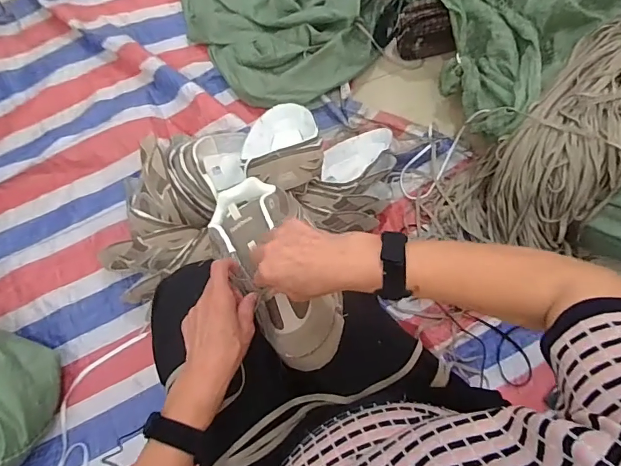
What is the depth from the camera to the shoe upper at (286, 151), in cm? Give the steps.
Edges: (284, 103), (284, 190)
Actual size across the line of sight: about 18.1 cm
Apparent size = 190 - 103 = 87 px
Focal length: about 430 px
Distance from the camera = focal length * actual size / apparent size = 430 * 18.1 / 87 = 89.5 cm
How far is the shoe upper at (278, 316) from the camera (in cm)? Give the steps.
Edges: (224, 189), (330, 361)
Actual size across the line of sight: about 25.5 cm
Apparent size = sqrt((330 - 224)^2 + (361 - 189)^2) = 202 px
Distance from the camera = focal length * actual size / apparent size = 430 * 25.5 / 202 = 54.3 cm
